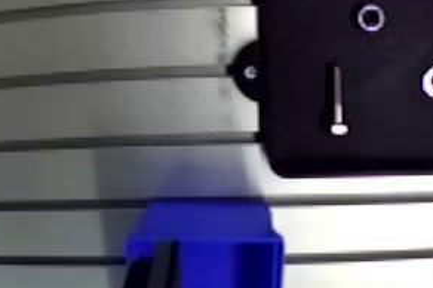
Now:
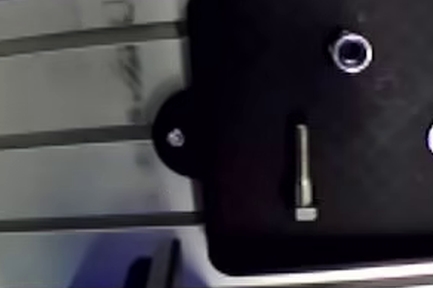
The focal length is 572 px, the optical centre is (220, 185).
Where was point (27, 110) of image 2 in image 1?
[140, 51]
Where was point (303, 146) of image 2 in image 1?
[337, 81]
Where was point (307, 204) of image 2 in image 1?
[339, 122]
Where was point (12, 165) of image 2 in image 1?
[122, 92]
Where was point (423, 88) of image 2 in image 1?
[419, 46]
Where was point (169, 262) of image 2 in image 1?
on the gripper
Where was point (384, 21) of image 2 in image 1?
out of view
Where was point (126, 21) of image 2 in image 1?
out of view
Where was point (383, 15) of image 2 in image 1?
out of view
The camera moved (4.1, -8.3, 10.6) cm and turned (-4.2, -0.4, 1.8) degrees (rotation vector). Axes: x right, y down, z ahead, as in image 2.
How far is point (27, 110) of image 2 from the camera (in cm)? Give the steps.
In image 1: (140, 51)
Lens distortion: too large to triangulate
Depth ≈ 27.6 cm
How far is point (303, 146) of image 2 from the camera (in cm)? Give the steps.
In image 1: (337, 81)
Lens distortion: small
Corrected for the turn = (337, 81) rotated by (4.2, 0.4, -1.8) degrees = (339, 33)
Parallax in y = 33 - 146 = -113 px
Pixels from centre = 33 - 185 = -152 px
Depth = (focal length × move down - pixels from centre × move ahead) / parallax = (572 × (-8.3) - (-152) × 10.6) / (-113) = (-4747.6 - (-1611.2)) / (-113) = -3136.4 / (-113) = 27.8 cm
